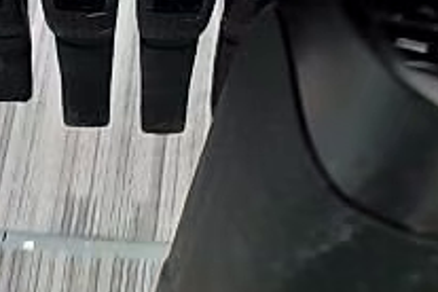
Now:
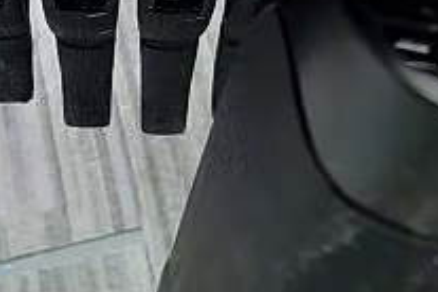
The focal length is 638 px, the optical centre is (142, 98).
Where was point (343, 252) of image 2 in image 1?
on the gripper
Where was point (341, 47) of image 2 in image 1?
on the gripper
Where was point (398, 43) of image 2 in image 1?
on the gripper
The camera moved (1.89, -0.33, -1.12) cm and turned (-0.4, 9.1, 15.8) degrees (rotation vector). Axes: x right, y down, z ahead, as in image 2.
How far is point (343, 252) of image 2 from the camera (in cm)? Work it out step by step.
Same point in image 1: it moves with the camera, so can't triangulate
Estimated depth ≈ 5.5 cm
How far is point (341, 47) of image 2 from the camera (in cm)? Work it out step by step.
Same point in image 1: it moves with the camera, so can't triangulate
Estimated depth ≈ 5.4 cm
